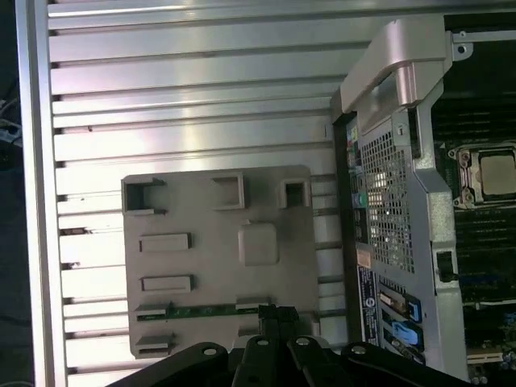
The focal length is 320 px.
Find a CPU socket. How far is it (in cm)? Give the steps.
Pixel: (486, 164)
Endpoints: (481, 144), (485, 206)
Size in pixels = sqrt((485 - 481)^2 + (206 - 144)^2) = 62 px
Physical size ≈ 7.0 cm
Depth = focal length * physical size / size in pixels = 320 * 7.0 / 62 = 36.1 cm
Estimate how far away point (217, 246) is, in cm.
36.2
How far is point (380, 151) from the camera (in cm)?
27.6
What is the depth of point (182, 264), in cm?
36.0
